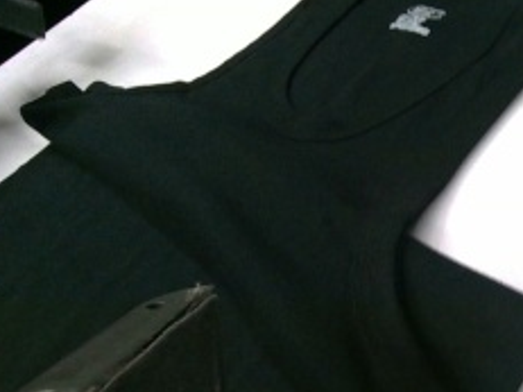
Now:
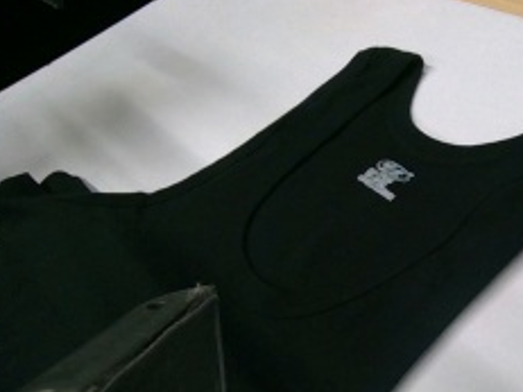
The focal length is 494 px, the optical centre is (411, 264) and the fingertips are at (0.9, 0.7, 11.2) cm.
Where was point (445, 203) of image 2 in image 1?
[480, 24]
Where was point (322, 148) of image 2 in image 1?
[352, 11]
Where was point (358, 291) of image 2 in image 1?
[407, 106]
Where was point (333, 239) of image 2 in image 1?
[375, 74]
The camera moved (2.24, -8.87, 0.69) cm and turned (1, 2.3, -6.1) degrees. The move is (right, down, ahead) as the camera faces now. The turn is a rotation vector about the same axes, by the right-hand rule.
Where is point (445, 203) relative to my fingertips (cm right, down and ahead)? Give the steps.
Match in image 1: (480, 24)
Lens distortion: small
With the camera's turn undone = (480, 24) rotated by (-1, -2.3, 6.1) degrees = (484, 43)
Parallax in y = 43 - 203 = -160 px
Pixels from centre = 43 - 264 = -221 px
Depth = (focal length * move down - pixels from centre * move ahead) / parallax = (494 * (-8.87) - (-221) * 0.69) / (-160) = (-4381.78 - (-152.49)) / (-160) = -4229.29 / (-160) = 26.4 cm
Right of the camera = (x - centre x) * depth / focal length = (445 - 411) * 26.4 / 494 = 1.8 cm
Down from the camera = (y - centre y) * depth / focal length = (203 - 264) * 26.4 / 494 = -3.3 cm
From the fingertips = (right, down, depth) - fingertips = (1.8, -3.3, 26.4) - (0.9, 0.7, 11.2) = (0.9, -4.0, 15.2) cm
Is that point where the fingertips would close? no
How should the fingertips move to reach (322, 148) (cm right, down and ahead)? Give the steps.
Match in image 1: (352, 11)
Lens distortion: small
With the camera's turn undone = (352, 11) rotated by (-1, -2.3, 6.1) degrees = (359, 15)
Parallax in y = 15 - 148 = -133 px
Pixels from centre = 15 - 264 = -249 px
Depth = (focal length * move down - pixels from centre * move ahead) / parallax = (494 * (-8.87) - (-249) * 0.69) / (-133) = (-4381.78 - (-171.81)) / (-133) = -4209.97 / (-133) = 31.7 cm
Right of the camera = (x - centre x) * depth / focal length = (322 - 411) * 31.7 / 494 = -5.7 cm
Down from the camera = (y - centre y) * depth / focal length = (148 - 264) * 31.7 / 494 = -7.4 cm
From the fingertips = (right, down, depth) - fingertips = (-5.7, -7.4, 31.7) - (0.9, 0.7, 11.2) = (-6.6, -8.1, 20.5) cm
Is that point where the fingertips would close? no
